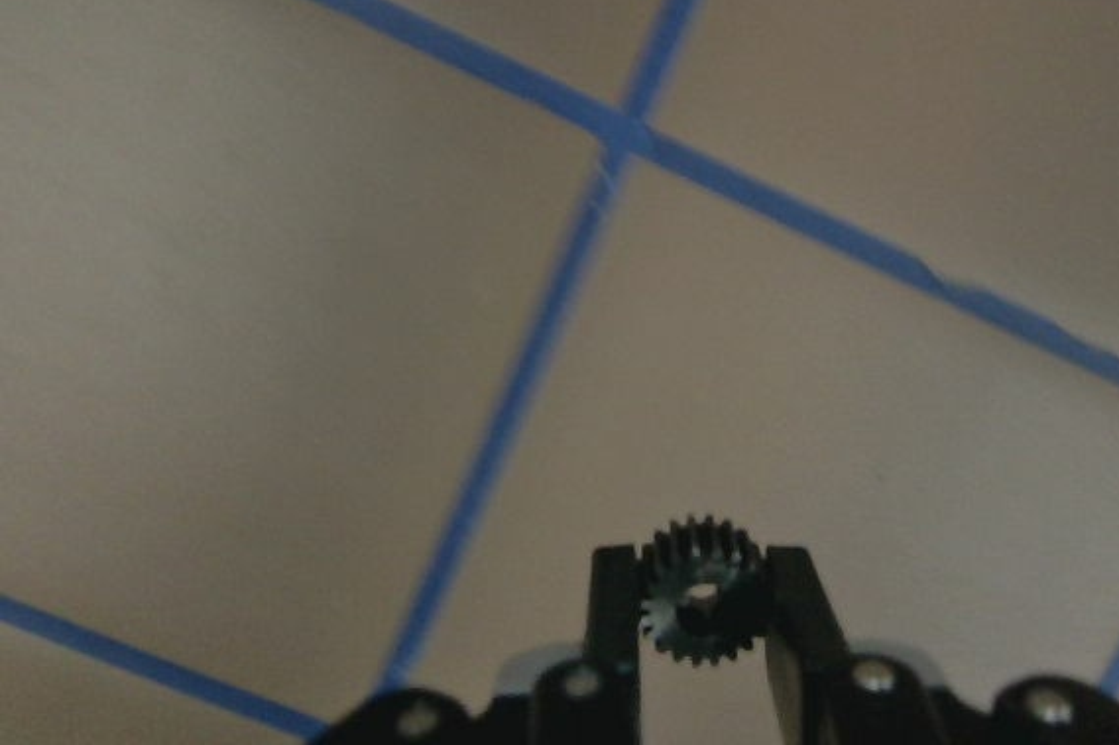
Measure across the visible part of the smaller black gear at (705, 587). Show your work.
Physical size ≈ 2.3 cm
Endpoints: (705, 519), (705, 659)
Apparent size = 659 − 519 = 140 px
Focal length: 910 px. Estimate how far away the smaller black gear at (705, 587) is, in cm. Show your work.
Depth = focal length × physical size ÷ apparent size = 910 × 2.3 ÷ 140 = 14.9 cm
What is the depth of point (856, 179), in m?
0.30
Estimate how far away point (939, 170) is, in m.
0.30
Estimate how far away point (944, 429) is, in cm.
31.5
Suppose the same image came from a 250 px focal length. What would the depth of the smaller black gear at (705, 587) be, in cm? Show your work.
Depth = focal length × physical size ÷ apparent size = 250 × 2.3 ÷ 140 = 4.1 cm
